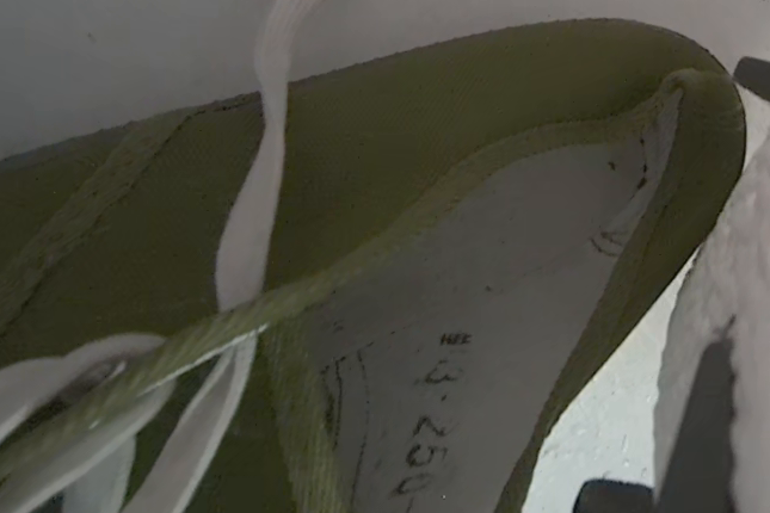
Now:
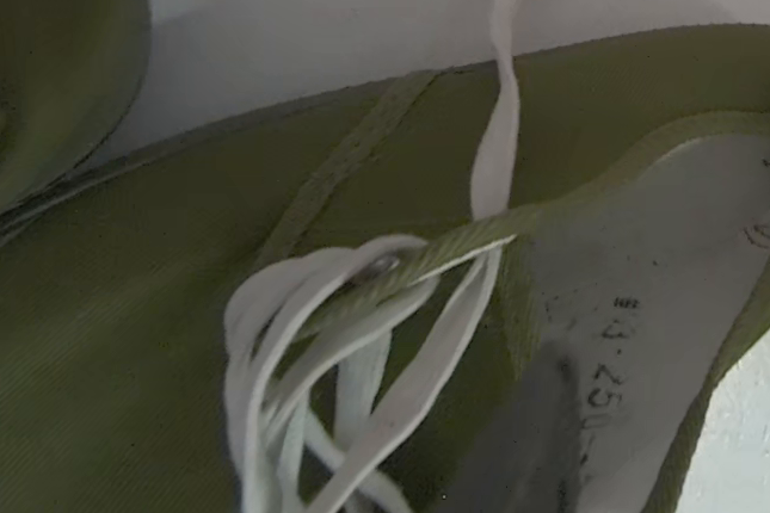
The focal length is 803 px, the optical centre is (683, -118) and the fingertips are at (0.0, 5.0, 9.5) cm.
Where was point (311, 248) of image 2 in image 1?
[6, 360]
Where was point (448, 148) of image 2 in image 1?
[198, 210]
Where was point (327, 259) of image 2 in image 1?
[21, 377]
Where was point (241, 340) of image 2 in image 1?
out of view
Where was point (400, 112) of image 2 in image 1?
[138, 167]
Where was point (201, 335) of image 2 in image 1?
out of view
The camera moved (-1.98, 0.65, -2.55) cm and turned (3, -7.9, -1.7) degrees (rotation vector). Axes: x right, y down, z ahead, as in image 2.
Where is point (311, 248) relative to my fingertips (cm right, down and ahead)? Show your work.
Same point in image 1: (6, 360)
Lens distortion: small
Without the rotation = (6, 360) rotated by (-3, 7.9, 1.7) degrees = (147, 350)
Disparity in x = 147 - 311 = -164 px
Pixels from centre = 147 - 683 = -536 px
Depth = (focal length * move right - pixels from centre * move ahead) / disparity = (803 * (-1.98) - (-536) * (-2.55)) / (-164) = (-1589.94 - 1366.8) / (-164) = -2956.74 / (-164) = 18.0 cm
Right of the camera ~ -8.4 cm
Down from the camera ~ 7.7 cm
From the fingertips = (right, down, depth) - fingertips = (-8.4, 7.7, 18.0) - (0.0, 5.0, 9.5) = (-8.4, 2.7, 8.5) cm
Would closing now pinch that exact spot? no
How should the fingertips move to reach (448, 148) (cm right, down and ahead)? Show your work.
Same point in image 1: (198, 210)
Lens distortion: small
Without the rotation = (198, 210) rotated by (-3, 7.9, 1.7) degrees = (321, 223)
Disparity in x = 321 - 448 = -127 px
Pixels from centre = 321 - 683 = -362 px
Depth = (focal length * move right - pixels from centre * move ahead) / disparity = (803 * (-1.98) - (-362) * (-2.55)) / (-127) = (-1589.94 - 923.1) / (-127) = -2513.04 / (-127) = 19.8 cm
Right of the camera ~ -5.8 cm
Down from the camera ~ 6.2 cm
From the fingertips = (right, down, depth) - fingertips = (-5.8, 6.2, 19.8) - (0.0, 5.0, 9.5) = (-5.8, 1.2, 10.3) cm
Would closing now pinch that exact spot? no
